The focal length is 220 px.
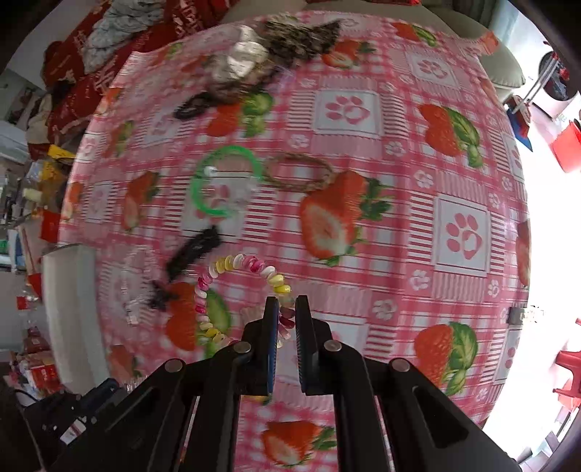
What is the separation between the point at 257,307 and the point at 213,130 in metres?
0.212

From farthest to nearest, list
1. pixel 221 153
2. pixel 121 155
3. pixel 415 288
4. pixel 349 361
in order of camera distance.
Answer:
pixel 121 155 > pixel 221 153 > pixel 415 288 > pixel 349 361

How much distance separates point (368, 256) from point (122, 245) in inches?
11.85

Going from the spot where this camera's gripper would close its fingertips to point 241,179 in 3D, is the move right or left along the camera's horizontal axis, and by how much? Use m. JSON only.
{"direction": "left", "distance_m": 0.046}

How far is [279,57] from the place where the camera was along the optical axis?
22.2 centimetres

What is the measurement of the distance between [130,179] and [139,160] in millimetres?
31

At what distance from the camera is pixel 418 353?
162mm

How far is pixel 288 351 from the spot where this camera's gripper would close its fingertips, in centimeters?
8.2

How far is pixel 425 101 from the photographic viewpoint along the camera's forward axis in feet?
0.605

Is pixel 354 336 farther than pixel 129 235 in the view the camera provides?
No

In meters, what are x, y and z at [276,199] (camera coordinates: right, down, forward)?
(-0.009, -0.046, 0.208)

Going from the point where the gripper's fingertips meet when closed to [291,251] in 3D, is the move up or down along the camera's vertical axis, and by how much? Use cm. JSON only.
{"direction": "up", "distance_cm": 3.3}

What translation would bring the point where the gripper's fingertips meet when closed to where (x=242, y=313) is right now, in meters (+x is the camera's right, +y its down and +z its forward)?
(-0.042, 0.025, 0.072)

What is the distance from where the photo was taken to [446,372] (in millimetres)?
152

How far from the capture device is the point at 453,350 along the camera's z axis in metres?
0.154

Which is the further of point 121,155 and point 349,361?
point 121,155

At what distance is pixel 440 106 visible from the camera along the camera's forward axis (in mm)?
180

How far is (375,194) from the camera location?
0.188m

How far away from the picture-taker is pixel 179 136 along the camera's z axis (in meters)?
0.248

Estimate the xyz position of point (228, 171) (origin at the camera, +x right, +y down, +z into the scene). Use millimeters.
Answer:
(-61, -81, 223)

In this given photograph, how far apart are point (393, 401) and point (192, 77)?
43.9cm

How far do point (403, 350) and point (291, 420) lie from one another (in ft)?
0.427

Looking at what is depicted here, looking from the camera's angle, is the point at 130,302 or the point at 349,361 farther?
the point at 130,302

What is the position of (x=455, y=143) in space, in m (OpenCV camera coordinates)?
(0.189, -0.115, 0.173)

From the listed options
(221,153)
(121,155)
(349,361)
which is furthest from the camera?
(121,155)

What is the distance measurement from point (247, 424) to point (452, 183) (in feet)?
1.088

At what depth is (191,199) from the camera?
229 millimetres
